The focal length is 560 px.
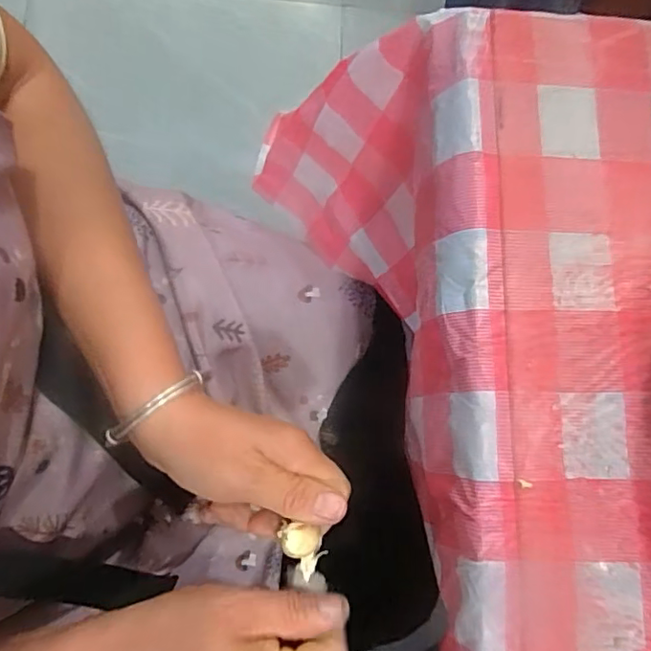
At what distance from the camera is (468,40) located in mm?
276

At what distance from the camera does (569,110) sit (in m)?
0.272

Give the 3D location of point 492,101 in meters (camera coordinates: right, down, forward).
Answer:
(0.080, -0.108, 0.268)

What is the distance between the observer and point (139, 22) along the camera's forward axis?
1.070m

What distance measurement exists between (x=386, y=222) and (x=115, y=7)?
96.8 cm

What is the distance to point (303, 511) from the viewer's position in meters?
0.289

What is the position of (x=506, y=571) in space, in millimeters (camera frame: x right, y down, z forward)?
(74, 100, 227)

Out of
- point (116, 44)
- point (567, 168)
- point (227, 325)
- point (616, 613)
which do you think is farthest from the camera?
point (116, 44)

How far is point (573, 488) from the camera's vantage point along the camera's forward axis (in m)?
0.237

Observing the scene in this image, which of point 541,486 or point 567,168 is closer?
point 541,486

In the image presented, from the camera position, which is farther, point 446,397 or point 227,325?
point 227,325

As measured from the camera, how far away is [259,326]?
453mm

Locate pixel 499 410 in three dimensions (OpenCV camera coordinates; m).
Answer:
(0.076, 0.037, 0.242)

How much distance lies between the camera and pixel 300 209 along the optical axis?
472 millimetres

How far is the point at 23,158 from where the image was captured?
0.290 m

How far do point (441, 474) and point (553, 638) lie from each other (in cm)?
7.8

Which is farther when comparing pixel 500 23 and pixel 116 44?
pixel 116 44

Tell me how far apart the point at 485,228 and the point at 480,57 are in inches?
3.56

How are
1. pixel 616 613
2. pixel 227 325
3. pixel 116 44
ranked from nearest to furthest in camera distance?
pixel 616 613, pixel 227 325, pixel 116 44

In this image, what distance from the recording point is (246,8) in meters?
1.090

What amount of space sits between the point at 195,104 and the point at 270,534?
0.947 metres

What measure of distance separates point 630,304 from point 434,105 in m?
0.137

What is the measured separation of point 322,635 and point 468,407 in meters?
0.155
